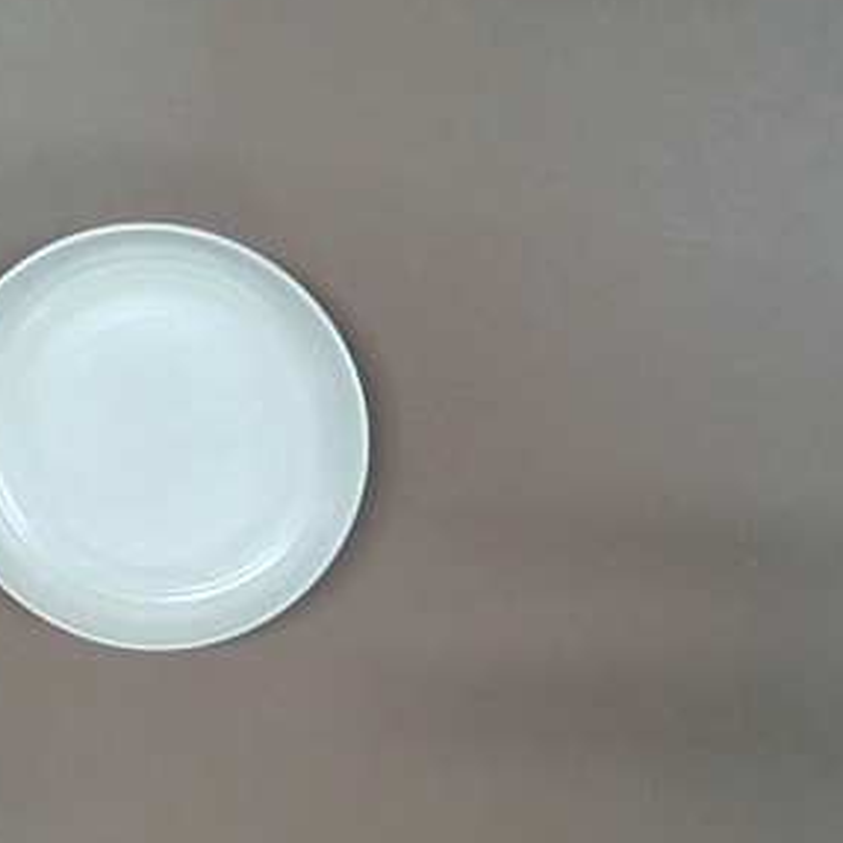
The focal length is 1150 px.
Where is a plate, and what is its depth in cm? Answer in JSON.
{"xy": [151, 431], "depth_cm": 54.2}
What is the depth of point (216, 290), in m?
0.52
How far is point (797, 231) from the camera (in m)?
0.52
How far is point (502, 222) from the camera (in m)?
0.52
